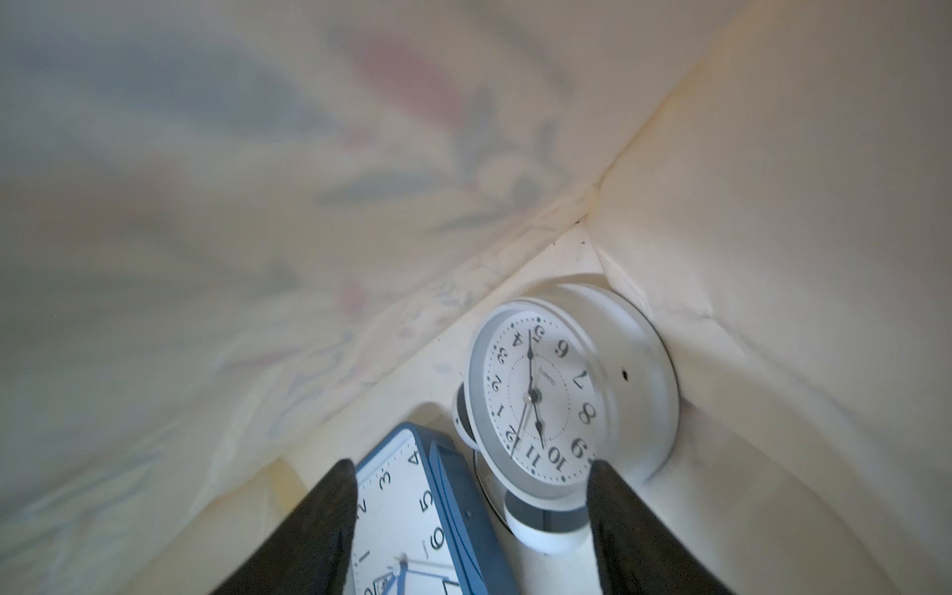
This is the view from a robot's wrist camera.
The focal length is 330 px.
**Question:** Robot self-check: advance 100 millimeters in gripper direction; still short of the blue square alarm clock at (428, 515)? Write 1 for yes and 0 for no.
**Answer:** 0

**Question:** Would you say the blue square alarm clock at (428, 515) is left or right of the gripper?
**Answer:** Left.

